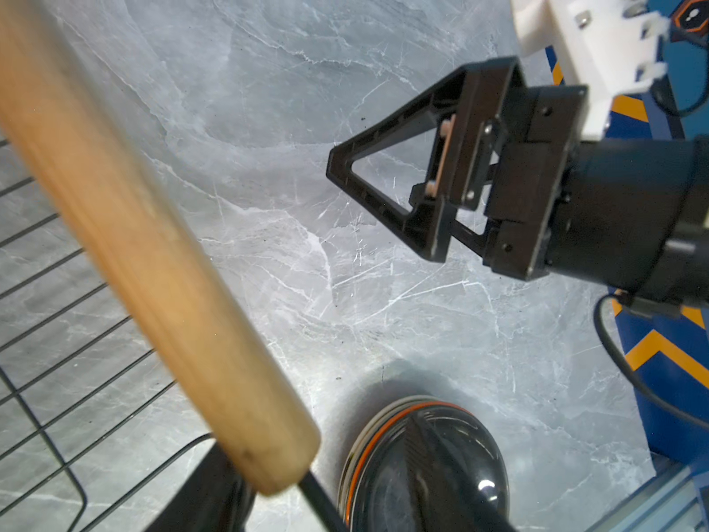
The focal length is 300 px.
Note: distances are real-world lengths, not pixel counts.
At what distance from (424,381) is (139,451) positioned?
248mm

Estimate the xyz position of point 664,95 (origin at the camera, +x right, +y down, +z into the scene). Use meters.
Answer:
(0.368, -0.191, 0.389)

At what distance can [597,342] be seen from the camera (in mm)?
407

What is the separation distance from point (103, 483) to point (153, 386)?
0.217 ft

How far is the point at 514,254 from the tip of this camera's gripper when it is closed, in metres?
0.089

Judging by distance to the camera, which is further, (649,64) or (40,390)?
(40,390)

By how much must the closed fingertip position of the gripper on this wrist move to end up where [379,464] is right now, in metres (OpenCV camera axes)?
(0.028, 0.098, 0.147)

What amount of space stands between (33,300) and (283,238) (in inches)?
7.21

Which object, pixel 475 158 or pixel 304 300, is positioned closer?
pixel 475 158

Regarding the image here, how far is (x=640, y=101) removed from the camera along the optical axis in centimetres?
40.7

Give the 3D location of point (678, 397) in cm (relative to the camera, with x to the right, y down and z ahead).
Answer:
(43.3, 16.5, 44.6)

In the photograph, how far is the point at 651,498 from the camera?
16.48 inches

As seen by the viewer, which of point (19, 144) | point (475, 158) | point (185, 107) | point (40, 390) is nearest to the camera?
point (19, 144)

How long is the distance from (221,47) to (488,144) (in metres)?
0.265

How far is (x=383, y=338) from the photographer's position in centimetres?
29.2

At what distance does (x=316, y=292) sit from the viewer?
0.885 ft

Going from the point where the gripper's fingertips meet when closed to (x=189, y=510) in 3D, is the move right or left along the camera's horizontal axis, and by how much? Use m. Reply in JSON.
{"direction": "left", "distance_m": 0.023}

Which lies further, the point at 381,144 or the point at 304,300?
the point at 304,300

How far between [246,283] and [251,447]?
0.202 metres

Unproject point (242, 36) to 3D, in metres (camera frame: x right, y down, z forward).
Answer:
(-0.104, -0.198, 0.263)

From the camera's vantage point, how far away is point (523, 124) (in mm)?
115

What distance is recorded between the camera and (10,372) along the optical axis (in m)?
0.182

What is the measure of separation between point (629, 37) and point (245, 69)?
0.261 metres

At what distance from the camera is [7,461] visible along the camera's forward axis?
179 millimetres

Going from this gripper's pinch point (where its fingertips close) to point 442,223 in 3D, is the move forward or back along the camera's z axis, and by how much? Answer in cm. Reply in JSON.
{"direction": "forward", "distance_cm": 2.0}

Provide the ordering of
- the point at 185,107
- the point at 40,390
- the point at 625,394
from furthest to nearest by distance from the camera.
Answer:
the point at 625,394 → the point at 185,107 → the point at 40,390

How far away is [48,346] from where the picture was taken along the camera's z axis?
0.191 metres
